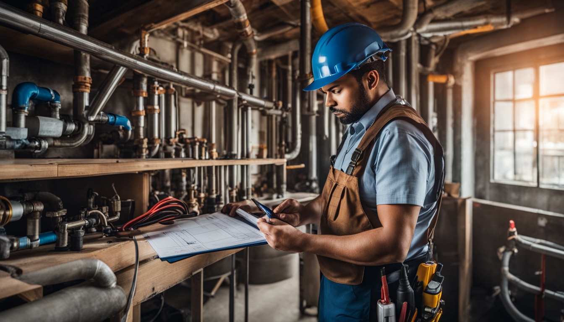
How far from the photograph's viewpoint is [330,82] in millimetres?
867

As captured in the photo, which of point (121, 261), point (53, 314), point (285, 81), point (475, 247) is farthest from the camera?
point (285, 81)

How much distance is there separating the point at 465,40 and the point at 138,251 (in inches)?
153

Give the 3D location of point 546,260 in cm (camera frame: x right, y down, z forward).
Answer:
(236, 89, 264)

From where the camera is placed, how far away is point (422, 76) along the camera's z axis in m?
3.38

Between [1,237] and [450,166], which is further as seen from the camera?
[450,166]

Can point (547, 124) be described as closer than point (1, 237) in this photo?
No

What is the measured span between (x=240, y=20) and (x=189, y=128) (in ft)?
3.58

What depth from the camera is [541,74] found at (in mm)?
3078

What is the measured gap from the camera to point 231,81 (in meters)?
2.57

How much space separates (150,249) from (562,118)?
151 inches

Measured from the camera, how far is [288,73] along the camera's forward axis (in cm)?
342

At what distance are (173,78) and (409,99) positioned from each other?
219 centimetres

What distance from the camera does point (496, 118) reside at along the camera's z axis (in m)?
3.43

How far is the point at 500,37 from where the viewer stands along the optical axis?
305 cm

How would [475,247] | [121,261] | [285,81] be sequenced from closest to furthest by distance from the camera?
[121,261] < [475,247] < [285,81]

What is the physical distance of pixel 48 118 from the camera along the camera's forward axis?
3.65 ft

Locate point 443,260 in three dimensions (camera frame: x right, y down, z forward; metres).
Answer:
(1.43, 0.88, 2.63)

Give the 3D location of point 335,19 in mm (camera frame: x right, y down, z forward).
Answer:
(515, -1379, 2875)

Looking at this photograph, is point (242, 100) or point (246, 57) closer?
point (242, 100)

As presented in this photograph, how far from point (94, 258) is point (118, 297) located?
104 mm

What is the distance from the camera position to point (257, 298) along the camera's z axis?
2459mm

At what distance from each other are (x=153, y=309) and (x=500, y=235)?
313cm
